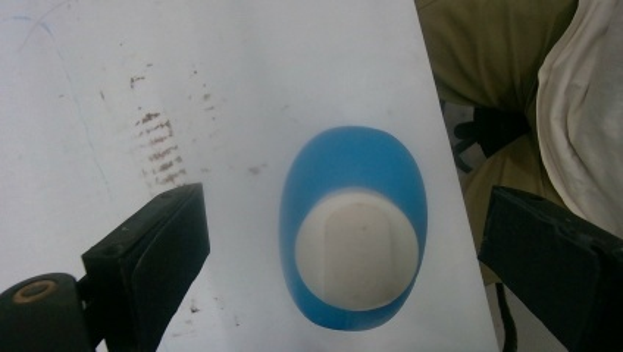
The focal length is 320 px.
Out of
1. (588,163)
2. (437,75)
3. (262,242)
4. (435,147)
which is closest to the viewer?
(435,147)

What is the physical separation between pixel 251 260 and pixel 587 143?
365mm

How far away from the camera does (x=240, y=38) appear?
267 millimetres

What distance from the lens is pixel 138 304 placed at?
63 mm

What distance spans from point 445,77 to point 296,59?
22.9cm

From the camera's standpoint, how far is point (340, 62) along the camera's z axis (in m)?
0.26

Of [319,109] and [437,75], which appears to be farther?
[437,75]

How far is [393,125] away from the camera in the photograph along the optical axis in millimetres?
265

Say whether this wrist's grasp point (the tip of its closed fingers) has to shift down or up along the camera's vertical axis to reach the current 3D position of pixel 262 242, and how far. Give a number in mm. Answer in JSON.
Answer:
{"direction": "down", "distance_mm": 52}

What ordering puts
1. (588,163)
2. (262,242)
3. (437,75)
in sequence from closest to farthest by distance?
(262,242)
(588,163)
(437,75)

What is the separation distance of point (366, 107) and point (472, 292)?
184 millimetres

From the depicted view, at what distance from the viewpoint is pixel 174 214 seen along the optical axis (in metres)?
0.08

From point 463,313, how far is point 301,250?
25.6cm

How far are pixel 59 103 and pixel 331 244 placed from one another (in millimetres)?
321

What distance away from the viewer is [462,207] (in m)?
0.27

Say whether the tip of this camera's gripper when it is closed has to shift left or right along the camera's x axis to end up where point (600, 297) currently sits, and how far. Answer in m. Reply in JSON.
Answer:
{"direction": "right", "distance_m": 0.045}

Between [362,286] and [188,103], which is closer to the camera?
[362,286]

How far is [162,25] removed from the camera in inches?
10.64

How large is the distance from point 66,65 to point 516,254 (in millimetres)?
356

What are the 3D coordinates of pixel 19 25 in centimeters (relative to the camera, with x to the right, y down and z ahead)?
(-25.7, -13.3, 28.0)

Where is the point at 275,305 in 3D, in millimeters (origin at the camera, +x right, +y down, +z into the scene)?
(-33, 118, 290)

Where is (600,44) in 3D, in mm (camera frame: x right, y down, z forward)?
(292, -134, 321)

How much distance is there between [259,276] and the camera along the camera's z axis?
11.37 inches

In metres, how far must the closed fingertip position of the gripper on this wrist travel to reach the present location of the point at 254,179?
0.18

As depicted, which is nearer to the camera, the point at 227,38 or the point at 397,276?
the point at 397,276

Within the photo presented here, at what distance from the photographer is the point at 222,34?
0.27m

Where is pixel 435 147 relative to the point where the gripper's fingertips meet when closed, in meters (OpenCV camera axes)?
(0.093, -0.031, 0.150)
